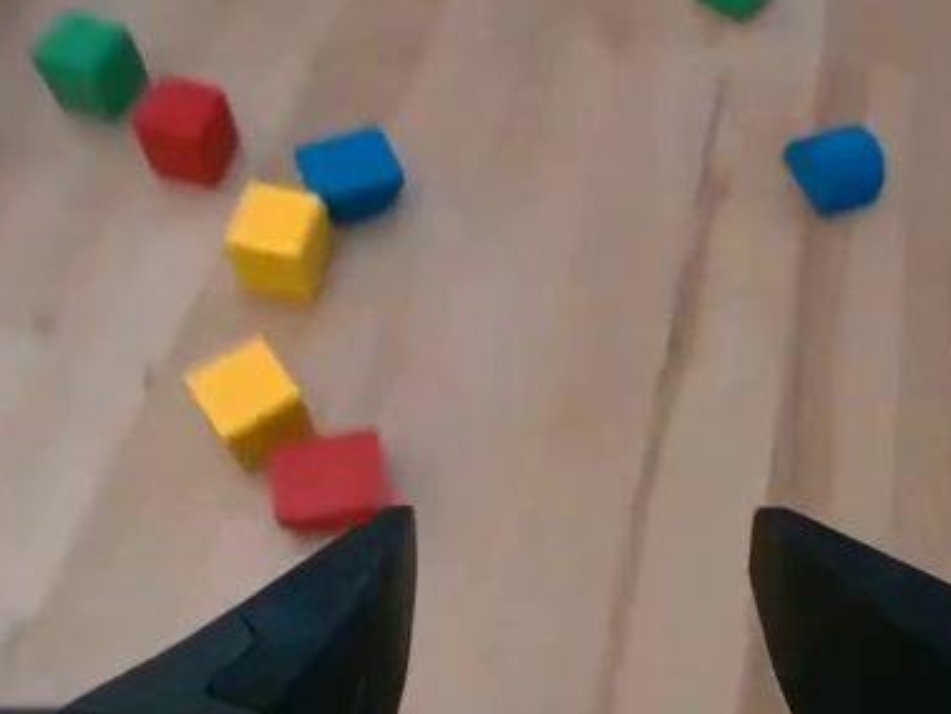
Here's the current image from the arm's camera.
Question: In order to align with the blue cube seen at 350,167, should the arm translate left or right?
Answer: left

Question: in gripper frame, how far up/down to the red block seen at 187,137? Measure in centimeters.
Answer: up by 4.8 cm

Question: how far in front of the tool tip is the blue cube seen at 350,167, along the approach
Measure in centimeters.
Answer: approximately 25.1 cm

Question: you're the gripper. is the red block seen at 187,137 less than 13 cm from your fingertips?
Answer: no

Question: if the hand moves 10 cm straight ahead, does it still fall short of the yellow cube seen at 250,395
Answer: yes

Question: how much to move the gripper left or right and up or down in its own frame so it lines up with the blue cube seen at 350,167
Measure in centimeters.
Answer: left by 7.4 cm, up by 3.6 cm

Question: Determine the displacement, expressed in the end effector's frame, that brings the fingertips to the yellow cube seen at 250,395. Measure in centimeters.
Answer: left by 9.7 cm, down by 3.4 cm, forward by 16.6 cm

